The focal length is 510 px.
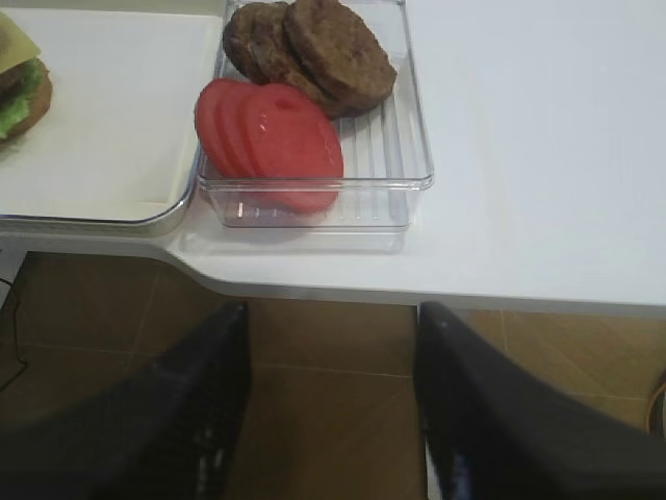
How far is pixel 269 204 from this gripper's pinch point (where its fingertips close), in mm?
185

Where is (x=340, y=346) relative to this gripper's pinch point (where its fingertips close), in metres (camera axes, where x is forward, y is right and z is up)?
(0.983, 0.011, -0.219)

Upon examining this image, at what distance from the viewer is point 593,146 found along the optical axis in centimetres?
37.0

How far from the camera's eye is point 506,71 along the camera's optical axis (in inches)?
16.21

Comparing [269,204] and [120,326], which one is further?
[120,326]

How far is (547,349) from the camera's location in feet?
3.64

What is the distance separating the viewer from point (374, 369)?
1075 millimetres

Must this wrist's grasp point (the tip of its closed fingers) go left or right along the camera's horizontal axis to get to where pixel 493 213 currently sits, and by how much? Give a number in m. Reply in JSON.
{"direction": "right", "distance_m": 0.103}

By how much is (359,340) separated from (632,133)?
810 millimetres

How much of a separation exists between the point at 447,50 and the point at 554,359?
2.899ft

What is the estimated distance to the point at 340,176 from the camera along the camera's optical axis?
0.32m

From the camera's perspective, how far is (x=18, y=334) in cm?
110.7

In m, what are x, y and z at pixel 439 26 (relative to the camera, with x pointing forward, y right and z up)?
(0.442, 0.090, 0.179)

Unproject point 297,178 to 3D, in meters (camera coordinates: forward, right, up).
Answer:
(0.277, -0.021, 0.030)

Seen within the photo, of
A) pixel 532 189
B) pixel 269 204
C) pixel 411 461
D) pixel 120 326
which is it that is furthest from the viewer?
pixel 120 326

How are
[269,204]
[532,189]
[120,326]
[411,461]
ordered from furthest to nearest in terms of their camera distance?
[120,326], [411,461], [532,189], [269,204]

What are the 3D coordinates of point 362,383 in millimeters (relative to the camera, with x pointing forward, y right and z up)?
(1059, 56, -311)

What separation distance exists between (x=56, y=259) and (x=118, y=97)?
98.7 centimetres

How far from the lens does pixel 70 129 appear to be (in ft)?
1.19

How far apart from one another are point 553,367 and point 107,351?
0.95m

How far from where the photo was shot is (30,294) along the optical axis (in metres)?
1.16

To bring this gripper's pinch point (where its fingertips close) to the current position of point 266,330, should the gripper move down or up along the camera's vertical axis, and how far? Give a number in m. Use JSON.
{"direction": "down", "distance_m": 0.188}

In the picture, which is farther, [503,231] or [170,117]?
[170,117]

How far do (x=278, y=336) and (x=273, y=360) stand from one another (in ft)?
0.18

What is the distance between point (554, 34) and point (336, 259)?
0.980ft

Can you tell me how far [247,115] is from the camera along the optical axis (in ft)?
0.96
